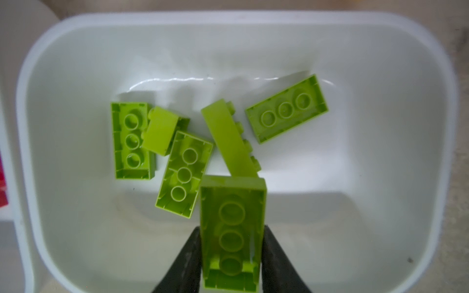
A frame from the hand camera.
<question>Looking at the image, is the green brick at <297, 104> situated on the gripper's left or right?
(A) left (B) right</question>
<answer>(B)</answer>
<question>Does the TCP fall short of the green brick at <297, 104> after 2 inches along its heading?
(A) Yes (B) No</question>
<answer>(A)</answer>
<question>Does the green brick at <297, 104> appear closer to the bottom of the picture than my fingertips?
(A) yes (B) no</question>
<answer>(B)</answer>
